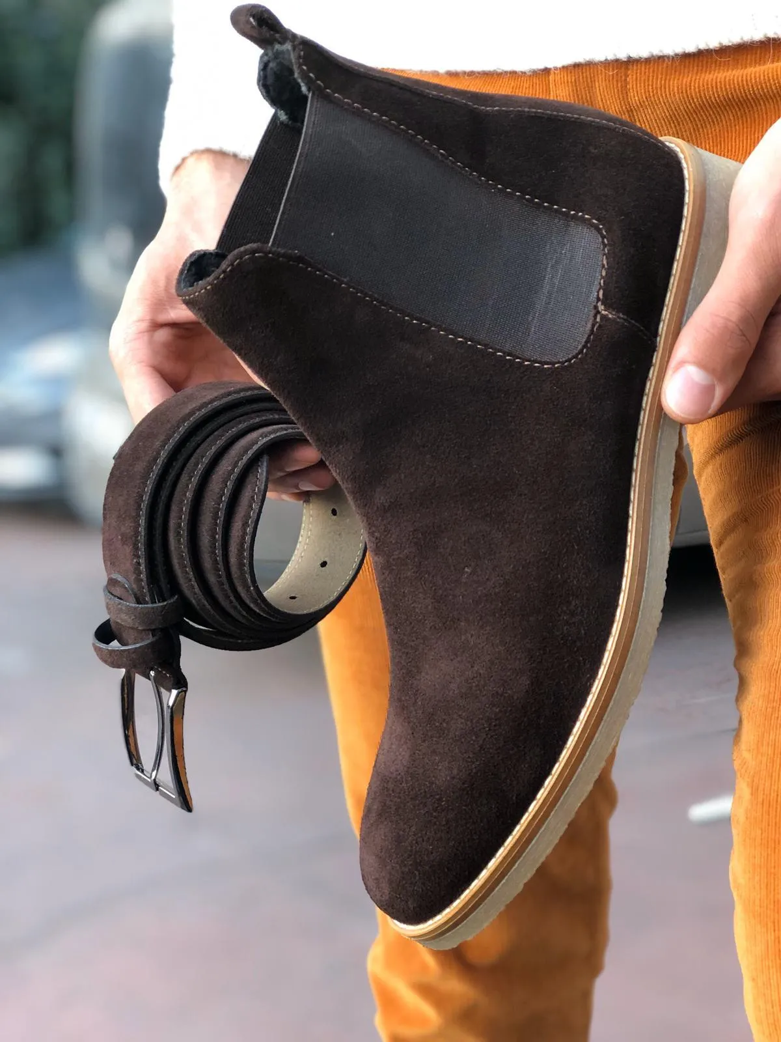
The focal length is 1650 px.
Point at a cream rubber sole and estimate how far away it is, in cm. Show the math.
Location: (638, 576)
Endpoints: (475, 932), (731, 163)
Size in pixels = sqrt((731 - 475)**2 + (932 - 163)**2) = 810 px
True size ~ 25.7 cm
Depth = focal length * true size / size in pixels = 1650 * 25.7 / 810 = 52.4 cm
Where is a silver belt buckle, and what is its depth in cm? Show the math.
Location: (166, 734)
Endpoints: (150, 670), (171, 802)
Size in pixels = sqrt((171 - 150)**2 + (802 - 670)**2) = 134 px
True size ~ 4.4 cm
Depth = focal length * true size / size in pixels = 1650 * 4.4 / 134 = 54.2 cm
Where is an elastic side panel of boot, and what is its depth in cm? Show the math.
Location: (426, 232)
Endpoints: (258, 157), (591, 310)
Size in pixels = sqrt((591 - 258)**2 + (310 - 157)**2) = 366 px
True size ~ 11.7 cm
Depth = focal length * true size / size in pixels = 1650 * 11.7 / 366 = 52.7 cm
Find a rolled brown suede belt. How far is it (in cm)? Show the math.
Location: (206, 551)
Endpoints: (150, 786), (247, 385)
Size in pixels = sqrt((247 - 150)**2 + (786 - 385)**2) = 413 px
True size ~ 14.0 cm
Depth = focal length * true size / size in pixels = 1650 * 14.0 / 413 = 55.9 cm
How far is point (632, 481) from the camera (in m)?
0.529
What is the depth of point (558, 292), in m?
0.532
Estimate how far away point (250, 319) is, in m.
0.519
